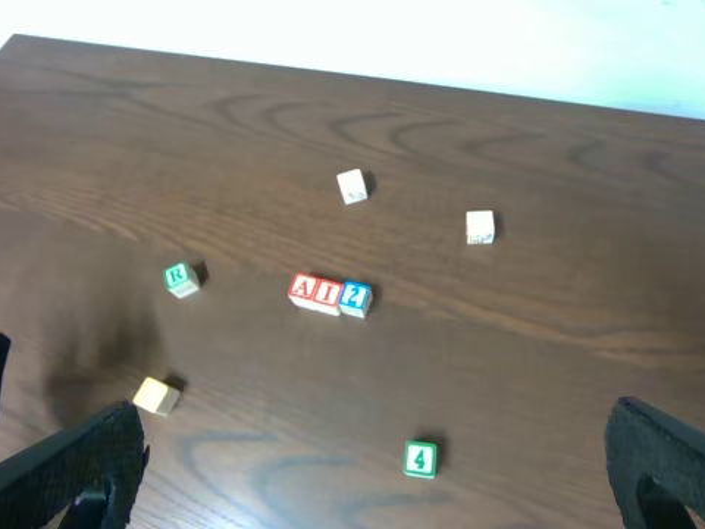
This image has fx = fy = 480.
Q: Depth reading at pixel (351, 381)? Tell me briefly.
A: Around 53.3 centimetres.
Q: Give the depth of pixel (147, 478) relative to the camera. Answer in a sentence.
A: It's 52.4 centimetres away.
Q: Would pixel (191, 469) be farther from the viewpoint than pixel (357, 97)?
A: Nope
Q: Checking: how far is pixel (168, 447) from my camera right now? Answer in a sentence.
A: The camera is 53.5 centimetres from pixel (168, 447).
Q: Tell me the distance between the camera and pixel (254, 487). Answer in a sentence.
A: I'd say 50.1 centimetres.
Q: Depth estimate for pixel (282, 328), please. Tell me briefly.
A: Estimated at 57.4 centimetres.
Q: What's the 3D distance pixel (282, 328) to pixel (254, 487)? Tell me briefly.
A: 17.4 centimetres
